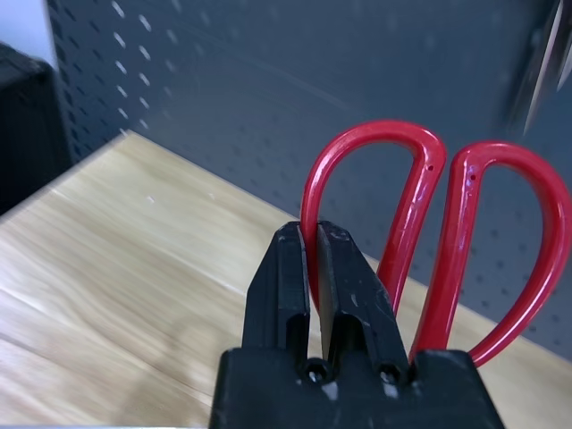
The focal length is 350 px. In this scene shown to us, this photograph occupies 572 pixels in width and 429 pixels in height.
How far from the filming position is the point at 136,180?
1.027 feet

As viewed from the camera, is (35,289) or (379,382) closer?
(379,382)

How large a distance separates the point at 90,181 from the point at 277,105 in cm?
17.1

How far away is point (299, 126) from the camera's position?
0.275m

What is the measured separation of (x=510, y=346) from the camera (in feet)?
1.040

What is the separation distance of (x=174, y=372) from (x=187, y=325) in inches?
1.25

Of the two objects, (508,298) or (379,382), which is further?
(508,298)

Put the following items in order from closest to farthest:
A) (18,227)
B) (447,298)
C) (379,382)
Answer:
(379,382), (447,298), (18,227)

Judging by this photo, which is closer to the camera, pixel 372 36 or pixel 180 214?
pixel 372 36

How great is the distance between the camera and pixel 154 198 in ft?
1.006

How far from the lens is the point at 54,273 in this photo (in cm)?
24.0

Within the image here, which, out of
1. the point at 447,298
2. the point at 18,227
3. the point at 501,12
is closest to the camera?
the point at 447,298

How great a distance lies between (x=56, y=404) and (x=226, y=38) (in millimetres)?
253

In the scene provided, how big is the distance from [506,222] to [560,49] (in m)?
0.129

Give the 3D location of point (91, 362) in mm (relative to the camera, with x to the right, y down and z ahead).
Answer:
(-116, 90, 212)

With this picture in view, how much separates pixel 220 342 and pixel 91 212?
0.146m

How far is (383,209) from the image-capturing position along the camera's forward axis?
0.973ft

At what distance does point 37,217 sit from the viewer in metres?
0.263

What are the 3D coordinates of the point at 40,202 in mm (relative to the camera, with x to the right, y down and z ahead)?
(-188, -9, 272)

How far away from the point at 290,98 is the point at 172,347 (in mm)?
194

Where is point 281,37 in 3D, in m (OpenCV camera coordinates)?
(0.000, -0.120, 0.237)

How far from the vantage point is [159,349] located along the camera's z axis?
0.229 meters

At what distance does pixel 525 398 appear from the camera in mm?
285
